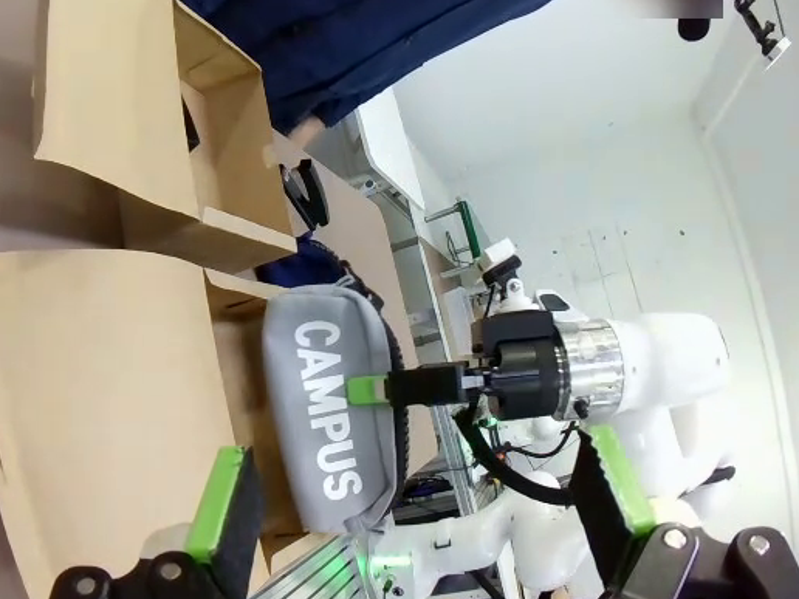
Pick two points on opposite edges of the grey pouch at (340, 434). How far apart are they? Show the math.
Real span: about 21.0 cm
Opposite edges: (322, 285), (353, 531)
Span in pixels = sqrt((353 - 322)^2 + (531 - 285)^2) = 248 px
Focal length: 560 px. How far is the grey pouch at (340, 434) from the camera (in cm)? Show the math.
Distance = focal length * real span / span in pixels = 560 * 21.0 / 248 = 47.4 cm
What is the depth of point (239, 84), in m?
0.621
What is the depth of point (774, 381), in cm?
306.0
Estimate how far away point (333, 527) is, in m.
0.445
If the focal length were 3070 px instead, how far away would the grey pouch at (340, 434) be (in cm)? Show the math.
Distance = focal length * real span / span in pixels = 3070 * 21.0 / 248 = 260.0 cm
